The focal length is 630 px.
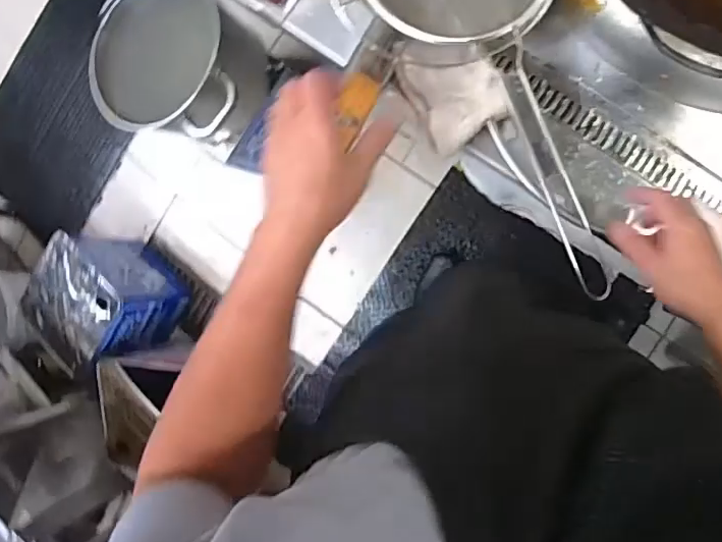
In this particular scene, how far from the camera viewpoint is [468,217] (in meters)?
1.482

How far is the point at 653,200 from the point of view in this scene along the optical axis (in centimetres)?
53.6

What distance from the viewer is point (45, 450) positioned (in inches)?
55.93

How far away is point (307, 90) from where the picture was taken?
0.493 m

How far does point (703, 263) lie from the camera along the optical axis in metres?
0.467

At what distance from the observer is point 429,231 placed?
149.8 cm

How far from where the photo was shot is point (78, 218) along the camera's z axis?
172.5 centimetres

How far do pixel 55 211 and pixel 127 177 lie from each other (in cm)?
31.1

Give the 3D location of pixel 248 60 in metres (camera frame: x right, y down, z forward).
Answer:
(-0.232, -0.395, 1.164)

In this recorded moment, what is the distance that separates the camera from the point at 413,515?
0.809 feet

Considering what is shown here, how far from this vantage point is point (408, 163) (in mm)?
1473

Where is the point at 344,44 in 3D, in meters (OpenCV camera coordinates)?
(-0.027, -0.264, 0.712)

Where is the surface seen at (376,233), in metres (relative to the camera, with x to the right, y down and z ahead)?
(0.038, -0.090, 1.525)

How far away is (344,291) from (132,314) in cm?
51.9
